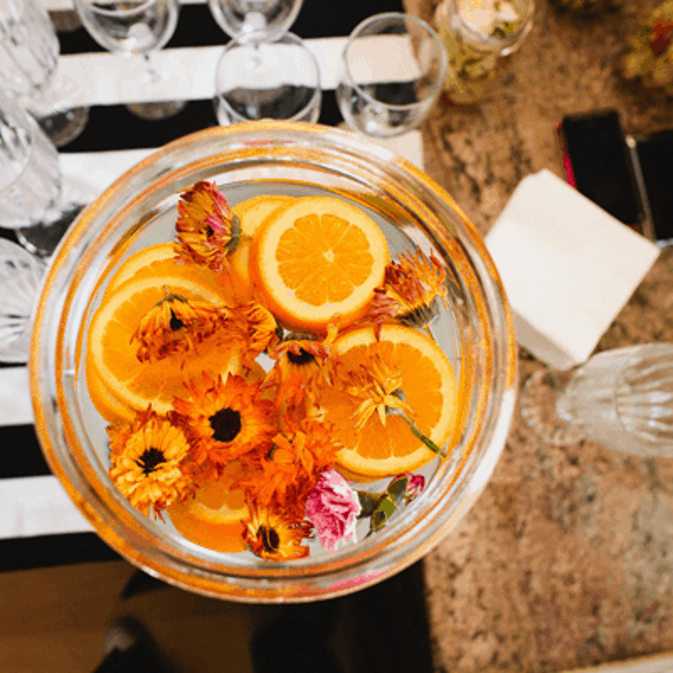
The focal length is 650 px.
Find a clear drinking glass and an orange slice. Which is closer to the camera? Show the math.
Clear drinking glass: at (628, 401), depth ≈ 46.7 cm
Orange slice: at (155, 372), depth ≈ 29.6 cm
Comparison: 29.6 < 46.7
Answer: orange slice
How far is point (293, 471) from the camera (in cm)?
26.1
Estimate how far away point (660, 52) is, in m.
0.504
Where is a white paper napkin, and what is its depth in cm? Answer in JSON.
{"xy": [564, 268], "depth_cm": 47.2}
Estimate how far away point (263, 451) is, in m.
0.278
